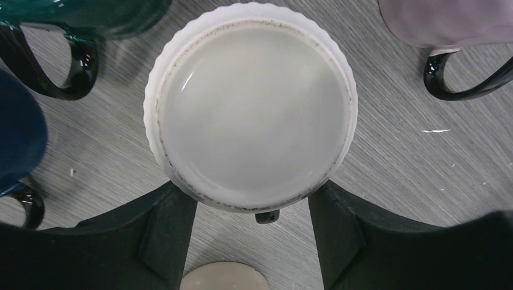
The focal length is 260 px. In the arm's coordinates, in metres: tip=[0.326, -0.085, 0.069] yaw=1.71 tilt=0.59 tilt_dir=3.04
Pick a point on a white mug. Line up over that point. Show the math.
White mug: pixel (248, 156)
Where the gripper would land: (241, 148)
Gap right in the image ≈ -0.008 m (as if seen from straight overhead; perspective puts the point's pixel right of the landing spot)
Gap up in the image ≈ 0.027 m (as if seen from straight overhead; perspective puts the point's pixel below the landing spot)
Image right, in the arm's axes = (cos(yaw), sin(yaw)) = (cos(1.71), sin(1.71)) = (-0.139, 0.990)
Image up, in the arm's axes = (-sin(yaw), cos(yaw)) = (-0.990, -0.139)
Move = gap right * image right + gap up * image up = -0.008 * (-0.139, 0.990) + 0.027 * (-0.990, -0.139) = (-0.026, -0.012) m
Goal = tip + move = (0.326, -0.085) + (-0.026, -0.012) = (0.300, -0.097) m
Distance to move = sqrt((-0.026)^2 + (-0.012)^2) = 0.029 m
Lined up to begin with (within 0.02 m)? 0.029 >= 0.02, so no
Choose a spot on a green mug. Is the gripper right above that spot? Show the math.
Green mug: pixel (89, 20)
Where the gripper would land: (241, 148)
Gap right in the image ≈ -0.071 m
Gap up in the image ≈ 0.080 m
Image right, in the arm's axes = (cos(yaw), sin(yaw)) = (cos(1.71), sin(1.71)) = (-0.139, 0.990)
Image up, in the arm's axes = (-sin(yaw), cos(yaw)) = (-0.990, -0.139)
Move = gap right * image right + gap up * image up = -0.071 * (-0.139, 0.990) + 0.080 * (-0.990, -0.139) = (-0.069, -0.081) m
Goal = tip + move = (0.326, -0.085) + (-0.069, -0.081) = (0.257, -0.166) m
Distance to move = sqrt((-0.069)^2 + (-0.081)^2) = 0.106 m
Lined up (within 0.02 m)? 0.106 >= 0.02, so no
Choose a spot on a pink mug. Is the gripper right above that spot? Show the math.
Pink mug: pixel (444, 25)
Where the gripper would land: (241, 148)
Gap right in the image ≈ 0.107 m
Gap up in the image ≈ 0.083 m
Image right, in the arm's axes = (cos(yaw), sin(yaw)) = (cos(1.71), sin(1.71)) = (-0.139, 0.990)
Image up, in the arm's axes = (-sin(yaw), cos(yaw)) = (-0.990, -0.139)
Move = gap right * image right + gap up * image up = 0.107 * (-0.139, 0.990) + 0.083 * (-0.990, -0.139) = (-0.097, 0.094) m
Goal = tip + move = (0.326, -0.085) + (-0.097, 0.094) = (0.229, 0.009) m
Distance to move = sqrt((-0.097)^2 + 0.094^2) = 0.135 m
Lined up (within 0.02 m)? 0.135 >= 0.02, so no
